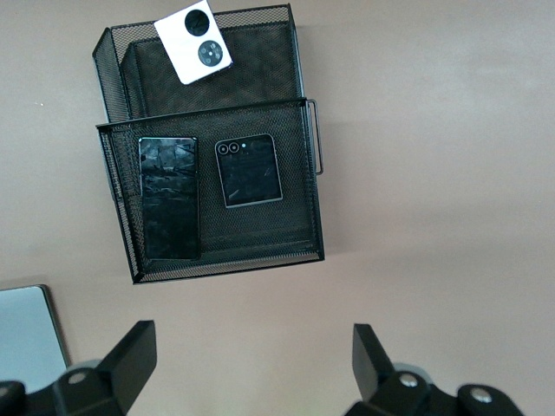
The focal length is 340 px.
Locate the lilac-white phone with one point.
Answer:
(197,42)

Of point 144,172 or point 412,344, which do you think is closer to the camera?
point 144,172

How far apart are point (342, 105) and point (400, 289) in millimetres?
334

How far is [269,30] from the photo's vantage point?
1.663 feet

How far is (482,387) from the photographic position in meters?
0.098

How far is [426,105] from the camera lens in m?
0.535

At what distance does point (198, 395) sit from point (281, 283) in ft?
0.906

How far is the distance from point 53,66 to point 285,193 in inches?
16.53

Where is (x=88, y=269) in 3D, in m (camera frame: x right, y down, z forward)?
(-0.333, 0.106, 0.581)

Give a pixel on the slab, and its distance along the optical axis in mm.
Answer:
[170, 197], 419 mm

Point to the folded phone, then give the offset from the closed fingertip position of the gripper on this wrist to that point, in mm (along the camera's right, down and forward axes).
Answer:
(249, 171), offset (-27, -108, 258)

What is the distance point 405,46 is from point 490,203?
0.297 m

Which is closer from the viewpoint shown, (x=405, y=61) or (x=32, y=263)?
(x=405, y=61)

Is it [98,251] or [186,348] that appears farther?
[186,348]

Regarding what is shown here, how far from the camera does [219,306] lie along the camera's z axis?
0.597 meters

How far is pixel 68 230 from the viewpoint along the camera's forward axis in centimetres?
56.7

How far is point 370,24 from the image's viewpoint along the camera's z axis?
511 mm

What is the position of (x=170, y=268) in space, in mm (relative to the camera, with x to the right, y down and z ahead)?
(-146, 79, 448)

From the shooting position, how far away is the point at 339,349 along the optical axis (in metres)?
0.616

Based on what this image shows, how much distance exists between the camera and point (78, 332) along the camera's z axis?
1.980ft
